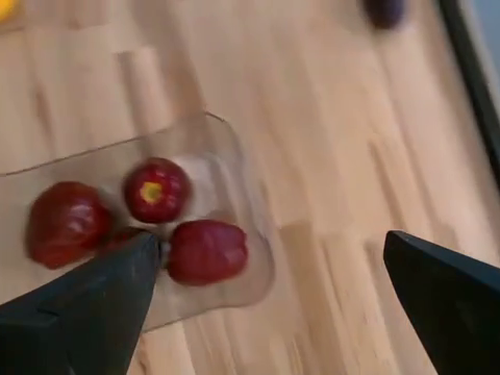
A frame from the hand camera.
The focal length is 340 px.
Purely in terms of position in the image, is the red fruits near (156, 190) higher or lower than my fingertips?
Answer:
higher
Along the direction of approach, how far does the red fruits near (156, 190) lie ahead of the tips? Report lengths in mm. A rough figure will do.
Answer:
188 mm
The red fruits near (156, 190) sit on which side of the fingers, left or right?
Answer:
left
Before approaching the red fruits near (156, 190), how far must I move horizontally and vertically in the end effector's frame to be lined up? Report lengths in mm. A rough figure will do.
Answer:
91 mm to the left, 51 mm down
